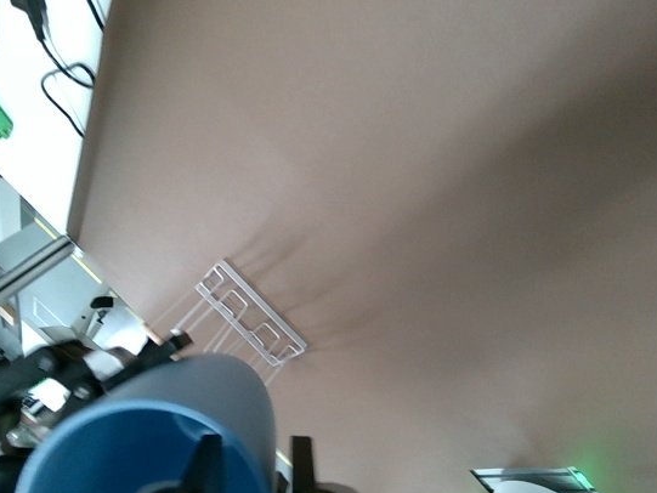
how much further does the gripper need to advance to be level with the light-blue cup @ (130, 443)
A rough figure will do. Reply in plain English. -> Depth-wise, along the approach, the light-blue cup @ (130, 443) lies in front of the fingers by 5 centimeters.
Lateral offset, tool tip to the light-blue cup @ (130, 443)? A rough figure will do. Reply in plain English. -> The TCP must translate sideways to align with the light-blue cup @ (130, 443), by 6 centimeters left.
